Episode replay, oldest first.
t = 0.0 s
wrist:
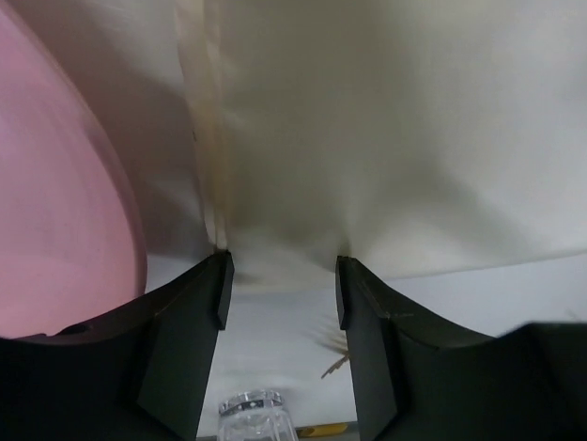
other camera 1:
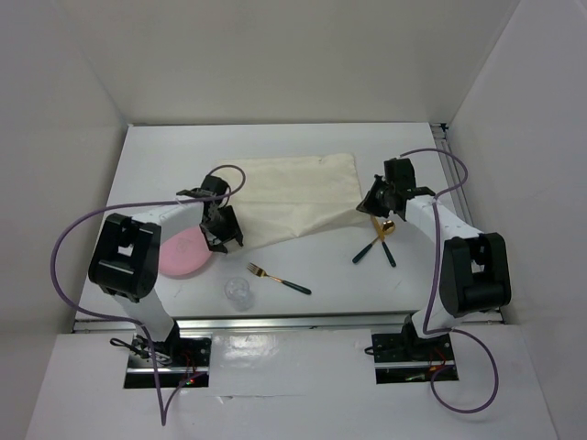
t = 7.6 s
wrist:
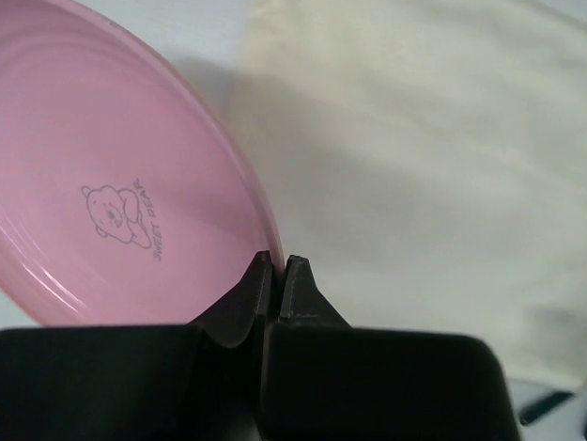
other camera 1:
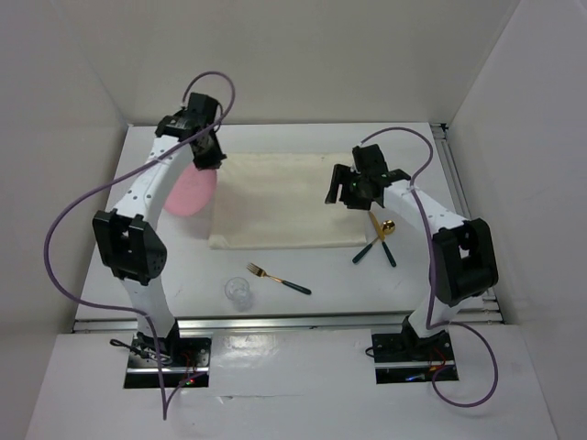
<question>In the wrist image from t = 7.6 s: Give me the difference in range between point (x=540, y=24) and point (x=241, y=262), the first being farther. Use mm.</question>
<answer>160 millimetres</answer>
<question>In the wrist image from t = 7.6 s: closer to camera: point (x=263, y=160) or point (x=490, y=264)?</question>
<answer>point (x=263, y=160)</answer>
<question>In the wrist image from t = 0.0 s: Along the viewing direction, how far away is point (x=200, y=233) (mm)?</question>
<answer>137 millimetres</answer>
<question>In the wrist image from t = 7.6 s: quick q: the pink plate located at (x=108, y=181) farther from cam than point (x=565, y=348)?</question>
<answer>no</answer>
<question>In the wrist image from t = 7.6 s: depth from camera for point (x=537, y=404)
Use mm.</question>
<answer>447 millimetres</answer>
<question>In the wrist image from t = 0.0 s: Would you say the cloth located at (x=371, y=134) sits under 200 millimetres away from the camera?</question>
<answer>yes</answer>
